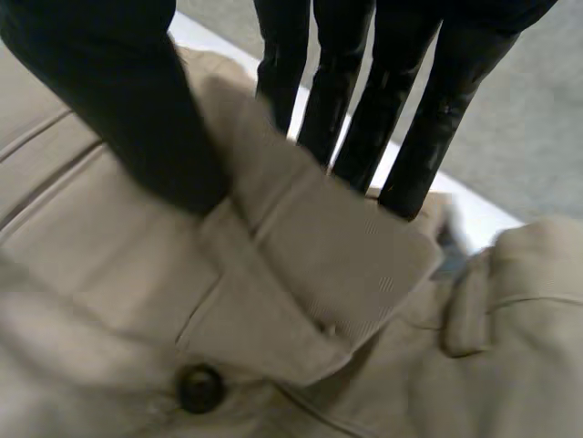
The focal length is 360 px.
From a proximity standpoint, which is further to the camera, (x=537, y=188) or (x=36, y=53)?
(x=537, y=188)

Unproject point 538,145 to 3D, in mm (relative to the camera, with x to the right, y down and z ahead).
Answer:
(328, -92, 465)

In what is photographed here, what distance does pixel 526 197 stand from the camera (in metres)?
0.491

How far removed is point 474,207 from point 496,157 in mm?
79

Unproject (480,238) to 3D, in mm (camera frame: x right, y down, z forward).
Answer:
(235, 28, 437)

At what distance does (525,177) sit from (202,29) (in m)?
0.581

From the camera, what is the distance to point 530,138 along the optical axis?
467 millimetres

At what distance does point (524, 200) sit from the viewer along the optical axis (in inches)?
19.43

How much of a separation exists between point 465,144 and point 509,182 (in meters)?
0.079

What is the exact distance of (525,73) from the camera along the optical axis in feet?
1.472

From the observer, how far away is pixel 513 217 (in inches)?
19.93

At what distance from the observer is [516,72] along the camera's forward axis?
0.453 meters

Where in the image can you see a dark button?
(200, 388)

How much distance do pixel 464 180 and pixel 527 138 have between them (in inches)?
3.73

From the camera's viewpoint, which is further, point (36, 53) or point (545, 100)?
point (545, 100)

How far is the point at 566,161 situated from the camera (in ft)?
1.494

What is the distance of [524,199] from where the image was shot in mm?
493

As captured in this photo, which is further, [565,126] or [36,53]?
[565,126]
